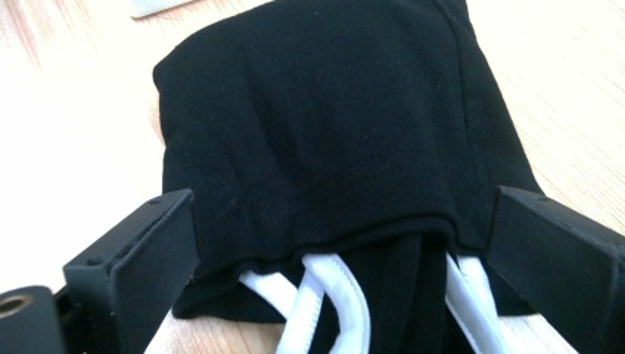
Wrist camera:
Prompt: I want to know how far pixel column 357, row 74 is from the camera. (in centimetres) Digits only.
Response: 11.4

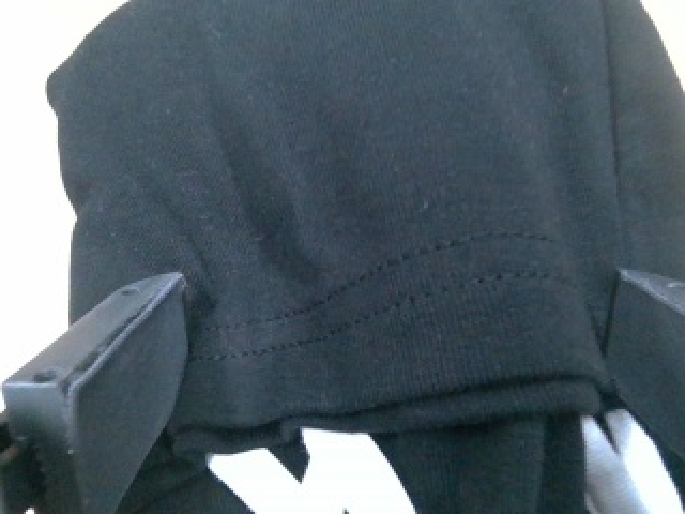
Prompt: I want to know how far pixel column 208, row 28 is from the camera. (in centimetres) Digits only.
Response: 9.8

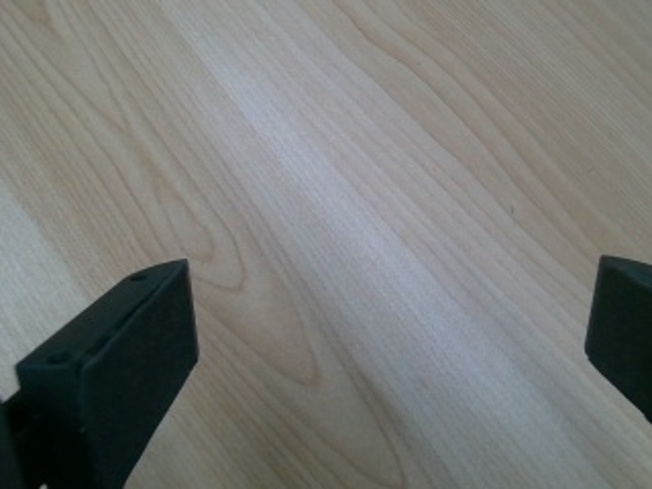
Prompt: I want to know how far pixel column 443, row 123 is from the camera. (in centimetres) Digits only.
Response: 18.4

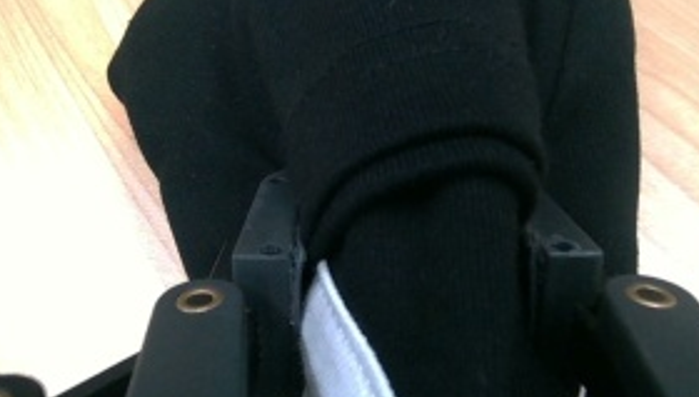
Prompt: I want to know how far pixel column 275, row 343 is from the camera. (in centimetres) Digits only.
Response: 7.7

